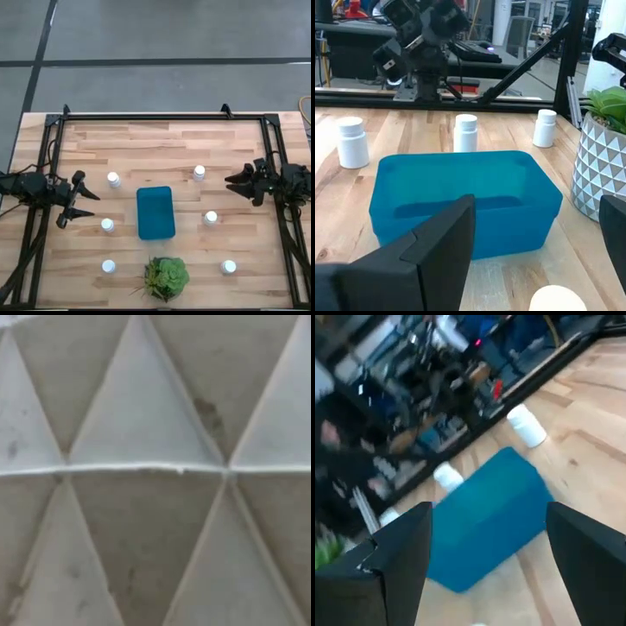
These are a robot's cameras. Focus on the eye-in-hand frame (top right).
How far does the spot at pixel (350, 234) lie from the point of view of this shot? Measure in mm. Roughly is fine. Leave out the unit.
415
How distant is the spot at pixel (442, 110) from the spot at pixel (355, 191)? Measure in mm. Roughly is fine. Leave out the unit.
513
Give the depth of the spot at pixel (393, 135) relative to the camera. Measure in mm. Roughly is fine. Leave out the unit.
750
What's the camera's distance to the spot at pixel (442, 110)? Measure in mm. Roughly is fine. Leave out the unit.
957
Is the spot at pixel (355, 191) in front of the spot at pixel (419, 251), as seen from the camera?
no
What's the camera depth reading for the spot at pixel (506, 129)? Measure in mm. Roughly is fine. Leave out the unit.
827
